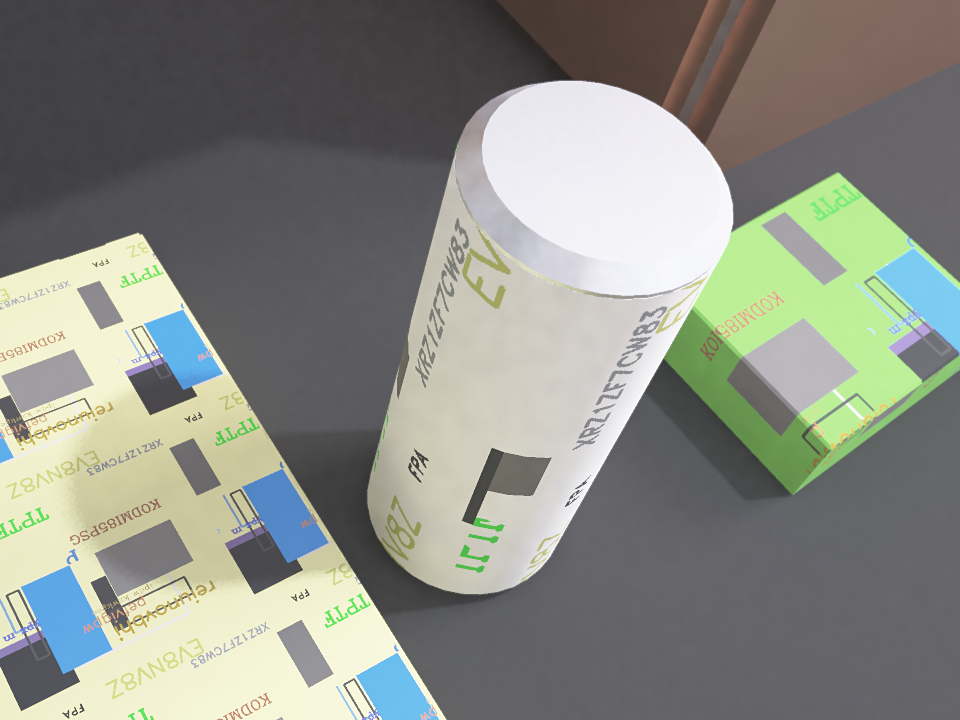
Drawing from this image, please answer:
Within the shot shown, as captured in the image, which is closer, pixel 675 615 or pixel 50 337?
pixel 50 337

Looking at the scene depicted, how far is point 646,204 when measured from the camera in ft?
0.70

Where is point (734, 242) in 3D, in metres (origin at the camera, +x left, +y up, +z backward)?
(-0.078, 0.036, -0.367)

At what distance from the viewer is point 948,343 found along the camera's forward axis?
36.1 centimetres

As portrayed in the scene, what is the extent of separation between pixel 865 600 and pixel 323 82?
0.789ft

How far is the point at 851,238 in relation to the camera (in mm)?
379

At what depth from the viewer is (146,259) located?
314mm

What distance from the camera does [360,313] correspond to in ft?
1.17

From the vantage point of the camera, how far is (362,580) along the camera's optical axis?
30.8cm

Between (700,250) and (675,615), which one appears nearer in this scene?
(700,250)

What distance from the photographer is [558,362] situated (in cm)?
22.3

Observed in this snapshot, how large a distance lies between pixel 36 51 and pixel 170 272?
0.10m

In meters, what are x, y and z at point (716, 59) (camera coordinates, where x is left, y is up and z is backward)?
(-0.077, 0.098, -0.392)

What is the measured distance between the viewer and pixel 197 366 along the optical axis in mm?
299

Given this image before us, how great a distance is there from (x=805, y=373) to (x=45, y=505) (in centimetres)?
20.6

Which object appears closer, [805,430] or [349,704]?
[349,704]

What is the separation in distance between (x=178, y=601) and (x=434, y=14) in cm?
25.9
